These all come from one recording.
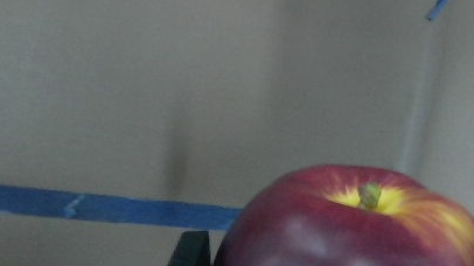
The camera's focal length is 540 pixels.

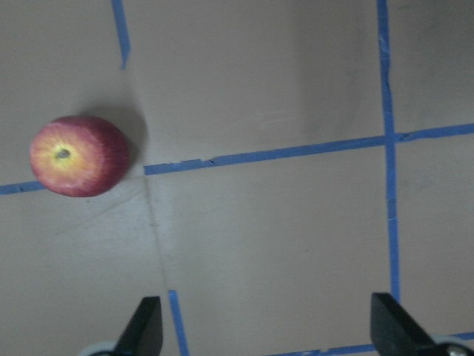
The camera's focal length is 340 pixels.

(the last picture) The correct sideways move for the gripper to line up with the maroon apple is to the left.
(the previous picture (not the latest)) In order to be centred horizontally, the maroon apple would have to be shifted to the left.
